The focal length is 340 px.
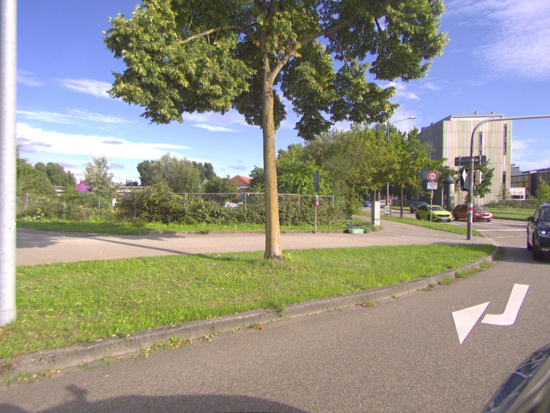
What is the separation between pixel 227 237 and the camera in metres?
12.5

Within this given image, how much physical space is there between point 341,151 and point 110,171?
5848cm

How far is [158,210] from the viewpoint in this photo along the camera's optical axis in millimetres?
19689

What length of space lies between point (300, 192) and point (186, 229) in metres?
10.4

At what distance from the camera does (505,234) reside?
1889cm

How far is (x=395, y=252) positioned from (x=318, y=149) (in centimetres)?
1998

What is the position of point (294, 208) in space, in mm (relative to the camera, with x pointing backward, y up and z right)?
(-20459, -129, 1106)

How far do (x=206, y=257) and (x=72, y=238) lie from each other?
5.39m

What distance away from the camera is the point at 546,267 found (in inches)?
360

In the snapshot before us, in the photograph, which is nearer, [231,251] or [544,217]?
[231,251]

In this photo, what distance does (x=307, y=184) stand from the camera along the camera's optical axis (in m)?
23.4

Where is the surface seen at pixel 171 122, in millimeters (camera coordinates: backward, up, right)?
(-6447, 1567, -2002)

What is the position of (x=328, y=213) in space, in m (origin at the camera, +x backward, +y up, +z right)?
(-23.05, -0.43, 3.51)

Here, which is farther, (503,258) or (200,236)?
(200,236)

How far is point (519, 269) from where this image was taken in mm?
8756

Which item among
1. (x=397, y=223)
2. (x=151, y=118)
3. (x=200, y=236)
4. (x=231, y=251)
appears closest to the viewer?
(x=151, y=118)

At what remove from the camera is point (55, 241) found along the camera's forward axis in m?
9.95

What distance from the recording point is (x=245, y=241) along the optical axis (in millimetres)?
11754

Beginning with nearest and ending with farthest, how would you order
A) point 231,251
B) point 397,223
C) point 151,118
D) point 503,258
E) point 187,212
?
1. point 151,118
2. point 231,251
3. point 503,258
4. point 187,212
5. point 397,223

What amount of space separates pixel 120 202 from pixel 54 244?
11.9 meters

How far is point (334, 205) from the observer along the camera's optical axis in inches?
906

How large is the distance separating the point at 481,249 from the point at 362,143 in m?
17.9

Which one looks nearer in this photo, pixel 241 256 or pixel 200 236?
pixel 241 256
